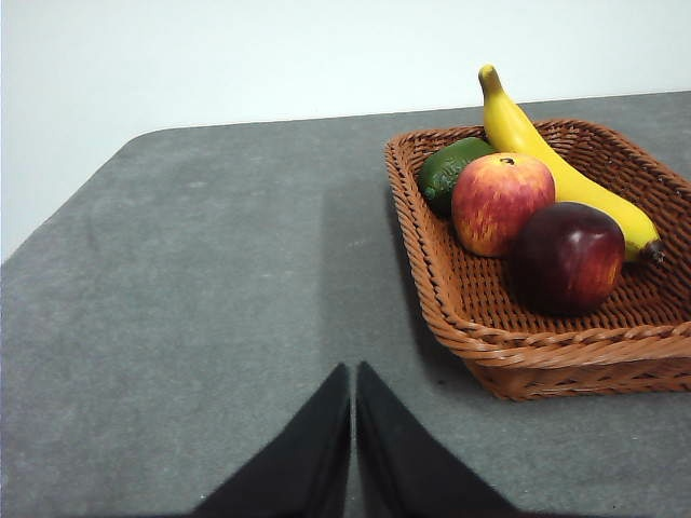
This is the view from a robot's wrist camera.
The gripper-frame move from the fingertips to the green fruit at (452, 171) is 7.7 centimetres to the right, 0.1 centimetres up and 28.2 centimetres forward.
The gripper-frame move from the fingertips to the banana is 15.5 centimetres to the right, 0.2 centimetres up and 26.5 centimetres forward.
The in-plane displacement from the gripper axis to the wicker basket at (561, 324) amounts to 12.3 centimetres to the right and 6.8 centimetres down.
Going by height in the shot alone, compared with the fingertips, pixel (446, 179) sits higher.
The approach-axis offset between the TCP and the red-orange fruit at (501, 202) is 21.4 centimetres.
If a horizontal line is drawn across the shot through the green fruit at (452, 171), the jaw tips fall below it.
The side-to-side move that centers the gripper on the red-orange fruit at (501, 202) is 9.7 centimetres to the right.
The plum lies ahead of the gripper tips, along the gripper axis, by 15.0 centimetres.
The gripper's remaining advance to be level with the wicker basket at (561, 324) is 15.7 centimetres.
